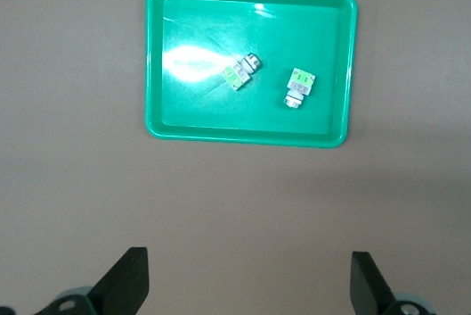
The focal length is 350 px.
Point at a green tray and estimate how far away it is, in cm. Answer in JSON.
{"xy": [202, 25], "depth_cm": 57.4}
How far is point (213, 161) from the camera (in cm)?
60.8
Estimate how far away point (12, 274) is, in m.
0.636
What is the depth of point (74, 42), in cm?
57.6
